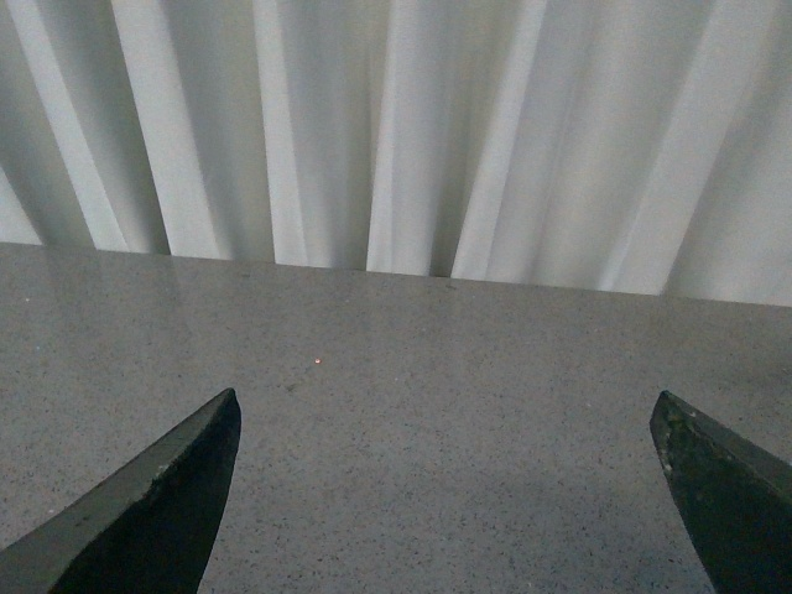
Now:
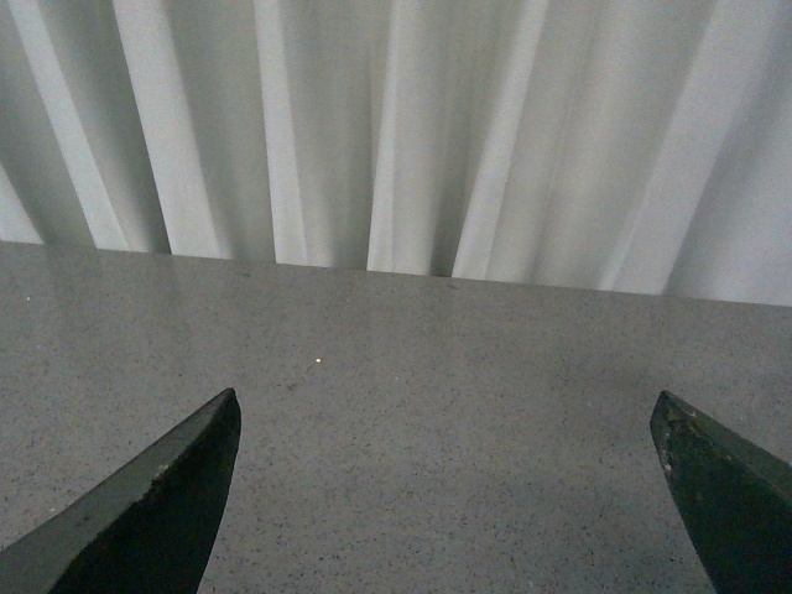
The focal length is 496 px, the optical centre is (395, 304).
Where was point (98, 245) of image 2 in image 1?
[97, 246]
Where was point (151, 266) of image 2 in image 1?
[150, 267]
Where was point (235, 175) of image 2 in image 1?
[234, 175]
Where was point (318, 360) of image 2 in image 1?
[317, 361]
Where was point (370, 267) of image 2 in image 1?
[370, 268]
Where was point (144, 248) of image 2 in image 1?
[143, 248]
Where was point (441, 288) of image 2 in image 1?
[440, 289]
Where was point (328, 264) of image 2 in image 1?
[327, 264]
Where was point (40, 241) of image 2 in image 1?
[39, 242]
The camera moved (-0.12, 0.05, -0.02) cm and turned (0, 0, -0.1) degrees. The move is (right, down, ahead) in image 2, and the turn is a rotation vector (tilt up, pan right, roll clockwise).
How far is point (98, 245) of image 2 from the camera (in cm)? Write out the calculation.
Same point in image 1: (97, 246)
Lens distortion: small
With the camera's turn undone = (97, 246) rotated by (0, 0, 0.1) degrees = (97, 245)
Shift in x = 97 - 98 = -1 px, too small to triangulate
Depth: about 73.6 cm
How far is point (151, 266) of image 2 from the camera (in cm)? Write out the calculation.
Same point in image 1: (150, 267)
Lens distortion: small
With the camera's turn undone = (150, 267) rotated by (0, 0, 0.1) degrees = (150, 267)
Shift in x = 150 - 151 = -1 px, too small to triangulate
Depth: about 69.4 cm
